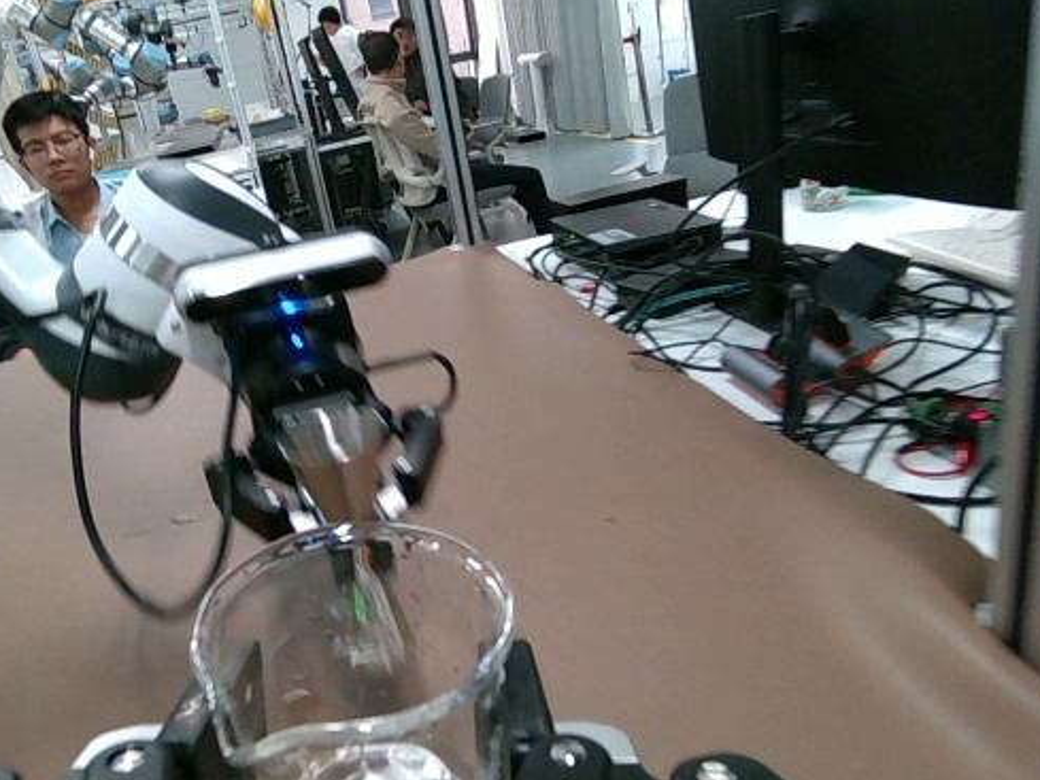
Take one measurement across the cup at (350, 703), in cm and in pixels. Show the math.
Actual size ≈ 4.6 cm
Edges: (209, 703), (496, 703)
Size in the image = 496 − 209 = 287 px
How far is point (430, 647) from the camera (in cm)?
17.4
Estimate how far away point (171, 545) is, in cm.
71.6
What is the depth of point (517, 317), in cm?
109.6
